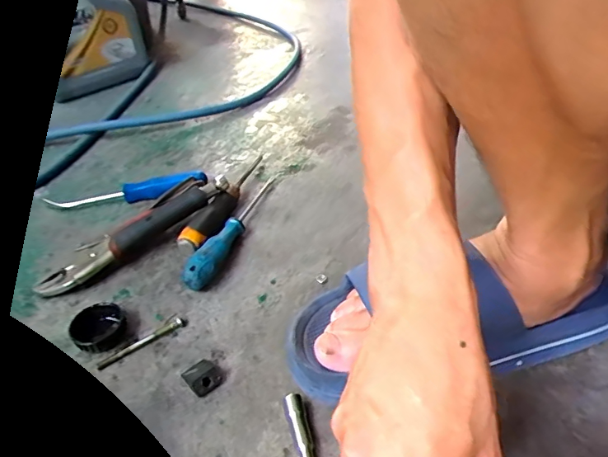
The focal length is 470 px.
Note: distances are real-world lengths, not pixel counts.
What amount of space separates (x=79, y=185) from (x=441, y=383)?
0.544 meters

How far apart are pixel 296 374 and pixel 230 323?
10.8 centimetres

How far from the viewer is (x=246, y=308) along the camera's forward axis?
1.406 ft

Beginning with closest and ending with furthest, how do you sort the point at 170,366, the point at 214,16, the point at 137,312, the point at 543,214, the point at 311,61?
the point at 543,214 < the point at 170,366 < the point at 137,312 < the point at 311,61 < the point at 214,16

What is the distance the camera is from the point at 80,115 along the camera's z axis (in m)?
0.840

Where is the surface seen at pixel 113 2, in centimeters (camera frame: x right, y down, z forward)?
(-34.9, -41.2, 86.2)

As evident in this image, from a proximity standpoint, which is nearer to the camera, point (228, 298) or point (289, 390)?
point (289, 390)

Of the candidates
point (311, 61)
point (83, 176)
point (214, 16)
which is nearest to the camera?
point (83, 176)

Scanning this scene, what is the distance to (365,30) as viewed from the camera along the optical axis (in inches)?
11.34

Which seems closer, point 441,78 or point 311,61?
point 441,78

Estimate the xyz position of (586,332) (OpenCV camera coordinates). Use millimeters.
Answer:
(217, 80, 361)

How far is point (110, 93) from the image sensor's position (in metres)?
0.862

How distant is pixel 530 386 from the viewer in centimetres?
35.0

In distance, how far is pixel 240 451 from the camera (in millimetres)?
327

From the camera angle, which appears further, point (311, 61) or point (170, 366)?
point (311, 61)

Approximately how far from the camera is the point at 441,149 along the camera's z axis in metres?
0.267

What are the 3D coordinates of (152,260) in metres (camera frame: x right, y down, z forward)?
(-0.157, 0.033, 0.488)

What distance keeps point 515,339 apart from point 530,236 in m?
0.090

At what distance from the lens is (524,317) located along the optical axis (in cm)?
33.2

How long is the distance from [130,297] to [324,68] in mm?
611

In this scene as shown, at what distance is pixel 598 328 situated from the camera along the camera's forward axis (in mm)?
363

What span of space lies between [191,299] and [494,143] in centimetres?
30.6

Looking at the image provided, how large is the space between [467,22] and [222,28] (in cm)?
105.4
